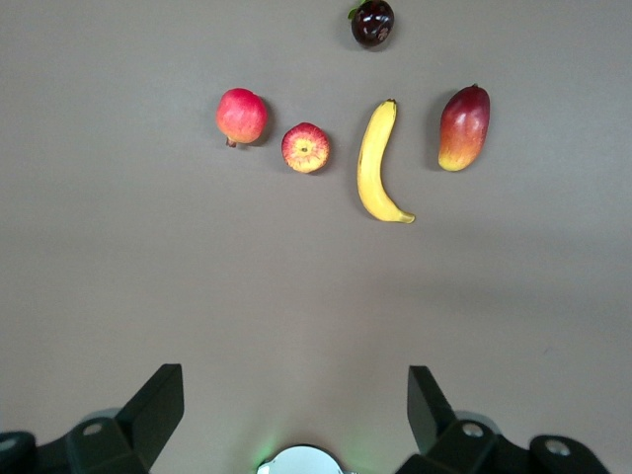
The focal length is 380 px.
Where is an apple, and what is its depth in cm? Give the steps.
Position in the image: (306, 142)
Opposite edges: (294, 126), (316, 169)
Size in the image = sqrt((316 - 294)**2 + (169 - 126)**2) = 48 px
True size ~ 7.0 cm
Depth = focal length * true size / size in the image = 380 * 7.0 / 48 = 55.4 cm
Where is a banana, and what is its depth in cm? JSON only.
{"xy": [380, 206], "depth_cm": 60.0}
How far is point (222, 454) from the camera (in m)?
0.759
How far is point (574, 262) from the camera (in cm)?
61.8
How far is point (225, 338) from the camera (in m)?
0.707
